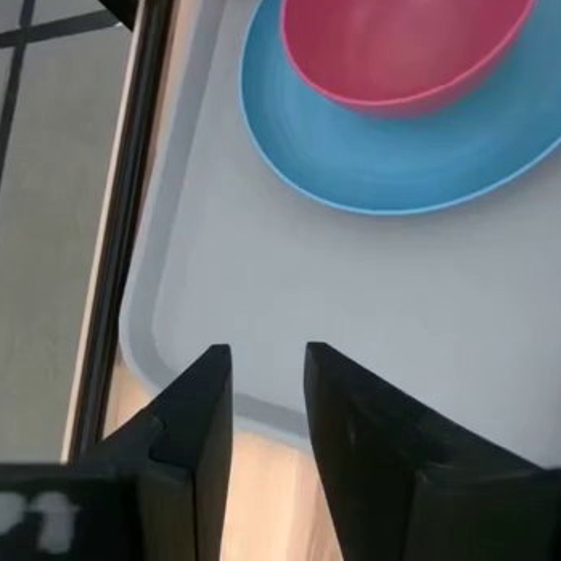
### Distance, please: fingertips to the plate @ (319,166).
12.2 inches, roughly.

